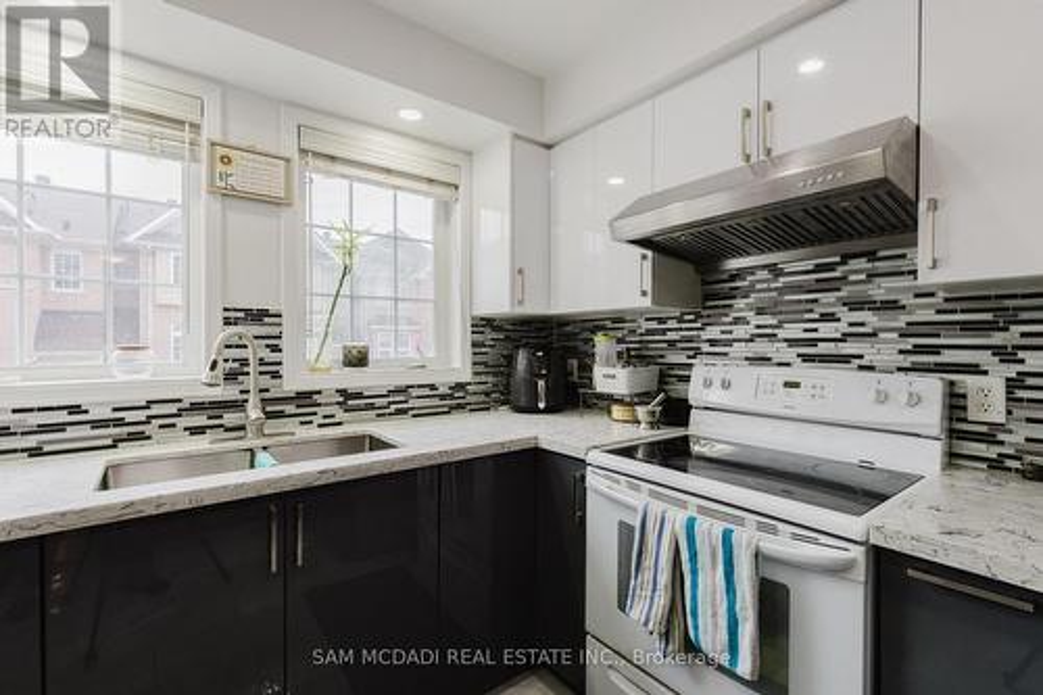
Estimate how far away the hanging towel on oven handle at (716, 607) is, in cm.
106.9
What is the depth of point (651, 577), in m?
1.19
